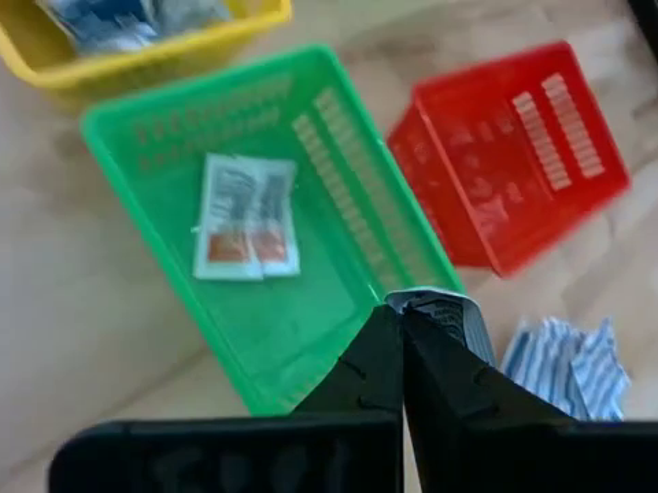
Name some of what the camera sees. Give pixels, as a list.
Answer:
- white-grey sachet (432, 297)

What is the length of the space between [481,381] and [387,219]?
165 mm

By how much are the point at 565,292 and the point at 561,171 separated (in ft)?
0.303

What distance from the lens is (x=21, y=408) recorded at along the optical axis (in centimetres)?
18.9

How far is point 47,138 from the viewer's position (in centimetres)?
21.1

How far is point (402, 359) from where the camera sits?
78 mm

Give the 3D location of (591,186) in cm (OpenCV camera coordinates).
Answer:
(19.3, -4.4, 31.1)

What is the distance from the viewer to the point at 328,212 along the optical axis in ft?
0.843

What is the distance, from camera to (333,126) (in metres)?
0.228

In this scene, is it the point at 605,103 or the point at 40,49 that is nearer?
the point at 40,49

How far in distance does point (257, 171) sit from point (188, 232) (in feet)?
0.154

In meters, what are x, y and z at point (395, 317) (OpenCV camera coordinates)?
(0.015, 0.016, 0.100)

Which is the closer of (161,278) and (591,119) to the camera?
(161,278)

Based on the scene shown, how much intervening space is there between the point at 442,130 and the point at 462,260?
96 millimetres

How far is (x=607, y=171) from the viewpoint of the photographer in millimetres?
303

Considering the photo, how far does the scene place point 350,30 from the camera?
0.938 feet

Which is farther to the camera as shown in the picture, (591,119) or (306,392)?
(591,119)

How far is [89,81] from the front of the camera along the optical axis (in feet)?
0.589
